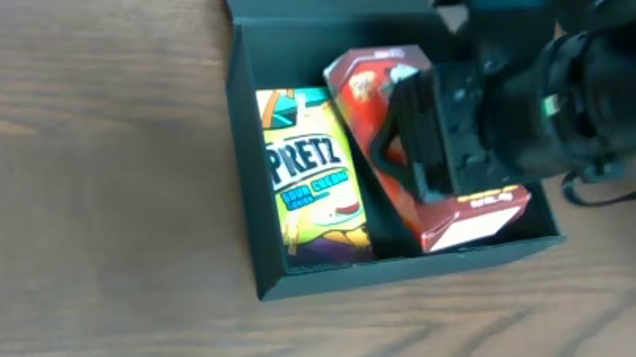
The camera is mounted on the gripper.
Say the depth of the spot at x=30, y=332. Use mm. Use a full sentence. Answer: The spot at x=30, y=332 sits 315 mm from the camera.
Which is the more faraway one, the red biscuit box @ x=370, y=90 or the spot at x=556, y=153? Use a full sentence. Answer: As for the red biscuit box @ x=370, y=90 and the spot at x=556, y=153, the farther away is the red biscuit box @ x=370, y=90.
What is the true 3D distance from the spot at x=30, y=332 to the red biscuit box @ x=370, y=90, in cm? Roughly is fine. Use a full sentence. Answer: The 3D distance between the spot at x=30, y=332 and the red biscuit box @ x=370, y=90 comes to 28 cm.
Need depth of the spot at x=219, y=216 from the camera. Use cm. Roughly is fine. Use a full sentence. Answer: From the lens, the spot at x=219, y=216 is about 38 cm away.
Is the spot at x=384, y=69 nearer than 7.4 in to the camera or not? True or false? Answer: False.
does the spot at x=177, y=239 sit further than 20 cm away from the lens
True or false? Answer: True.
